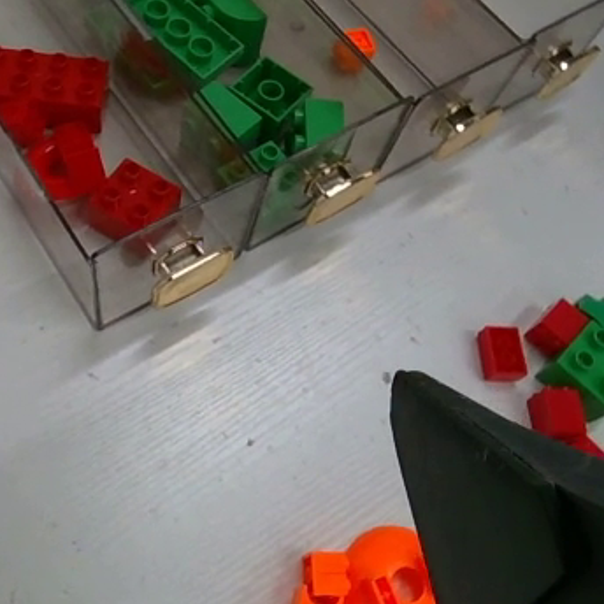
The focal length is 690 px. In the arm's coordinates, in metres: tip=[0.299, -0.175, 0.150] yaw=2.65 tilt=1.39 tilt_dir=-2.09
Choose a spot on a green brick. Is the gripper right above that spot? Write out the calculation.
Green brick: at (596, 364)
Going straight down, the gripper lands at: (161, 520)
Gap right in the image ≈ 0.189 m
Gap up in the image ≈ 0.064 m
Image right, in the arm's axes = (cos(yaw), sin(yaw)) = (cos(2.65), sin(2.65)) = (-0.882, 0.472)
Image up, in the arm's axes = (-sin(yaw), cos(yaw)) = (-0.472, -0.882)
Move = gap right × image right + gap up × image up = 0.189 × (-0.882, 0.472) + 0.064 × (-0.472, -0.882) = (-0.197, 0.033) m
Goal = tip + move = (0.299, -0.175) + (-0.197, 0.033) = (0.102, -0.142) m
Length of the move = √((-0.197)² + 0.033²) = 0.200 m
Lined up (within 0.02 m)? 0.200 ≥ 0.02, so no
